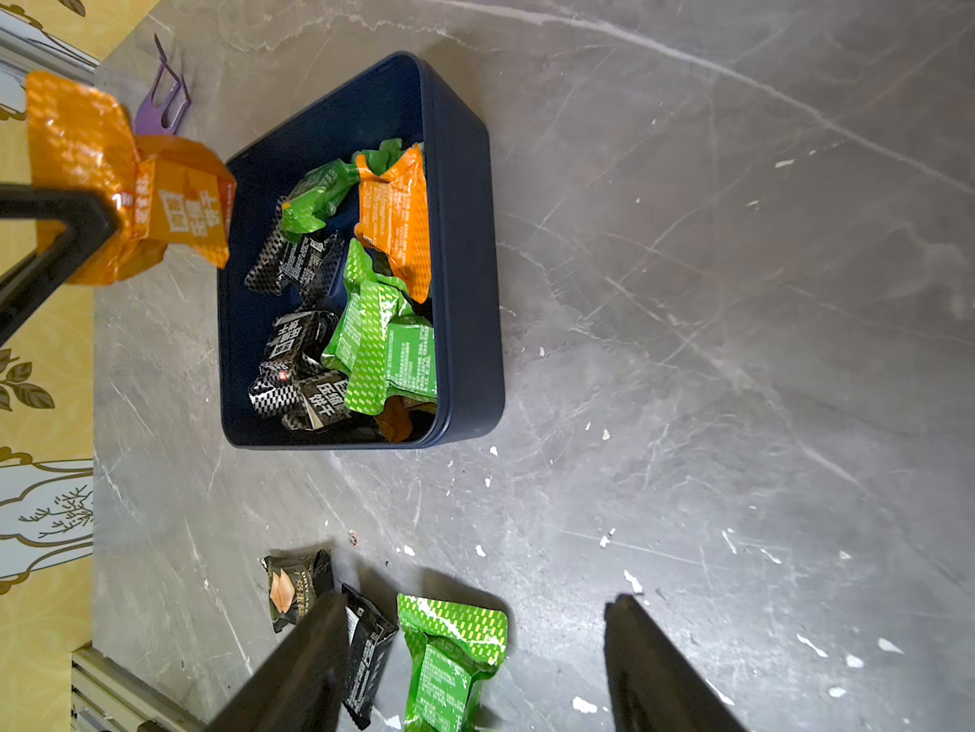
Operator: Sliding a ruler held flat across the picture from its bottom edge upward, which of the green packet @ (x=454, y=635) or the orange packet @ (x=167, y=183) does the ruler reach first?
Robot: The green packet.
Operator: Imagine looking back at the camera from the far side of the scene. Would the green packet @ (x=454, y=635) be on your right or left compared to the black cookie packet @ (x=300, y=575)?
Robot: Left.
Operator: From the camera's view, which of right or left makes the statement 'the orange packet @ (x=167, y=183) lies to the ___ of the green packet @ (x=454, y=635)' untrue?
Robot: Right.
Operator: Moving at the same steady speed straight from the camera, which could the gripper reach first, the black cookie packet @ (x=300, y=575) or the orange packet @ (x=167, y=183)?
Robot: The orange packet.
